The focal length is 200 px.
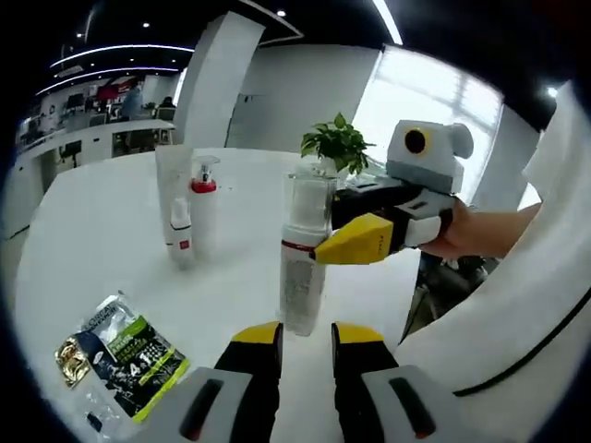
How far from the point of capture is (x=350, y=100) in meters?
2.09

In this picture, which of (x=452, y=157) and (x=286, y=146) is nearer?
(x=452, y=157)

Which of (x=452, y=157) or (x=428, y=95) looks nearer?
(x=452, y=157)

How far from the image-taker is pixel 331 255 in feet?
0.35

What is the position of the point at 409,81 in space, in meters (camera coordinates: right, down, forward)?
(1.335, -1.916, 1.621)

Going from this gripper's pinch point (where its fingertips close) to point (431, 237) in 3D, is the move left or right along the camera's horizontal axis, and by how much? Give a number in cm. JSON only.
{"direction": "right", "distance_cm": 9.8}

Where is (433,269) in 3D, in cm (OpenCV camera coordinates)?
(99.7, 28.2, 124.2)

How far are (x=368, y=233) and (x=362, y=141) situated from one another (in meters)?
1.01

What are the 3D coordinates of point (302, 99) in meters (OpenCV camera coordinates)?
(-0.022, -1.989, 2.398)

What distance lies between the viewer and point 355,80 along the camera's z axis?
196.0cm

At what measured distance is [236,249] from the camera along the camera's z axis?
354mm

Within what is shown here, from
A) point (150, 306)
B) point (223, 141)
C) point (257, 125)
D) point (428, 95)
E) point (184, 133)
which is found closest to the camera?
point (150, 306)

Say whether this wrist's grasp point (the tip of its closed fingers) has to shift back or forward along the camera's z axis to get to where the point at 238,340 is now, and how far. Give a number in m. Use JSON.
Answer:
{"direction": "back", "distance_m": 0.042}

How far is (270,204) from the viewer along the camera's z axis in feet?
1.85

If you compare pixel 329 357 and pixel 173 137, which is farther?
pixel 173 137

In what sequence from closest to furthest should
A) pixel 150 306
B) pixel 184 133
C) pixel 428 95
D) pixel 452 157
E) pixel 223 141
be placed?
pixel 452 157
pixel 150 306
pixel 428 95
pixel 184 133
pixel 223 141

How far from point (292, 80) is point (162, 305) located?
3.29 meters

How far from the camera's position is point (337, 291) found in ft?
1.14

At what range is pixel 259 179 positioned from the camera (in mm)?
724

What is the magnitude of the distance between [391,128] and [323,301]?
7.926 ft

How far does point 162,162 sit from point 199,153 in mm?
756

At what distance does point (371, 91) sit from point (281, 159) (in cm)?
185.8

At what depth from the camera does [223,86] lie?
1.99 meters

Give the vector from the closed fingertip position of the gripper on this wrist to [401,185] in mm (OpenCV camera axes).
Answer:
(95, -96, 41)

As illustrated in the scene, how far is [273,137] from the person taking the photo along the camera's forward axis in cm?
281.5

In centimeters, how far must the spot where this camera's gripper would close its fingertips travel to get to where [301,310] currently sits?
1.7

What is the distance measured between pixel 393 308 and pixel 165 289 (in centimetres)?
41.1
